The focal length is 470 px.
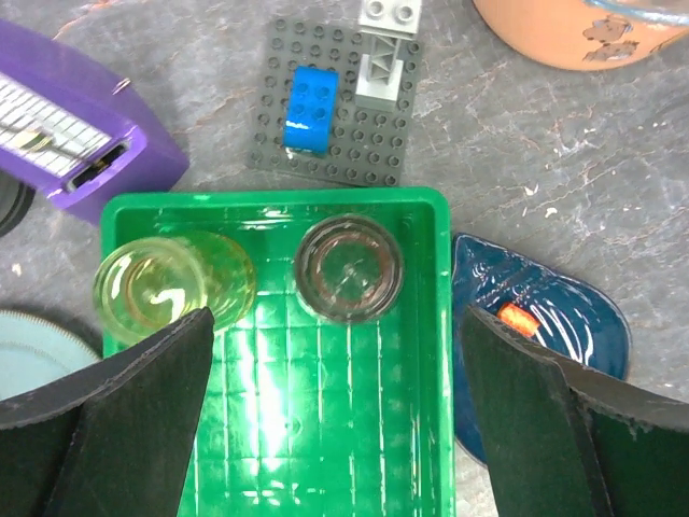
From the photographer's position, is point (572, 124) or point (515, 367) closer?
point (515, 367)

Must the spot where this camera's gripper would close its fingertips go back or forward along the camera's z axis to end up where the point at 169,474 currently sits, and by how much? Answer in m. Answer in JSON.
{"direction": "back", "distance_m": 0.041}

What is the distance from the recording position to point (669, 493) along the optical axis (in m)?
0.06

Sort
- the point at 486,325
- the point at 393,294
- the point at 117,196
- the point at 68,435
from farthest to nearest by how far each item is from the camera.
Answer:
the point at 117,196 → the point at 393,294 → the point at 486,325 → the point at 68,435

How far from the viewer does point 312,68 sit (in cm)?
34.9

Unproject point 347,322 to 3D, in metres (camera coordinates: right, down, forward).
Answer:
(0.001, 0.036, 0.260)

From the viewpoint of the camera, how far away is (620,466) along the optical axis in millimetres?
64

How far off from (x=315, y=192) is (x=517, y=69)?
8.42 inches

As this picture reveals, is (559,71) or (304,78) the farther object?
(559,71)

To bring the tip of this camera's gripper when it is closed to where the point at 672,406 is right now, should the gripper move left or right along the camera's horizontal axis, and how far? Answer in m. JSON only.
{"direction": "right", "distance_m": 0.054}

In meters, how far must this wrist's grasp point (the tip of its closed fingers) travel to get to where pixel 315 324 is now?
0.24

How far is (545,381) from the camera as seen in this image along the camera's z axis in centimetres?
8.8

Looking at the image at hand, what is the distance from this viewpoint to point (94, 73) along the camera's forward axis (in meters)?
0.32

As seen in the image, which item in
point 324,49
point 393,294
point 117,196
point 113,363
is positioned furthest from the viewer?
point 324,49

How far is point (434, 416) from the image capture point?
34.1 cm

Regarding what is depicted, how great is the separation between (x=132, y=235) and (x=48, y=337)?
11.4cm

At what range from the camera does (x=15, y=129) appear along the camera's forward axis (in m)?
0.25

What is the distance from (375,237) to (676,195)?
0.30 meters

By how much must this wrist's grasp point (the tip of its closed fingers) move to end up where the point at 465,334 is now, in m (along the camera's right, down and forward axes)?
(0.040, 0.004, -0.007)

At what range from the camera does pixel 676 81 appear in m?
0.40

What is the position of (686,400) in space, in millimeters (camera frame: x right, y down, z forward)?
(292, 121, 393)

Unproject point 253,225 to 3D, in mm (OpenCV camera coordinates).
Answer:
(-75, -27, 385)

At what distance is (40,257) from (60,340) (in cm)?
7.5

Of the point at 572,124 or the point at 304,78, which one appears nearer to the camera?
the point at 304,78

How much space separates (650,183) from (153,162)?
40.8cm

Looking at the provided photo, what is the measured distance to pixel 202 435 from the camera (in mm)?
384

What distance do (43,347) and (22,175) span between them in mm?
149
